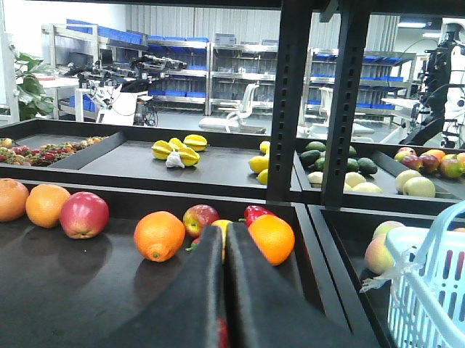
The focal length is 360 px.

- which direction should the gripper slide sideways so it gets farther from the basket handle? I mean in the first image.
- Left
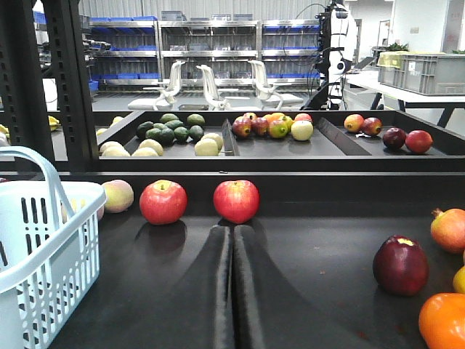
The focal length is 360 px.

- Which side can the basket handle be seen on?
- Left
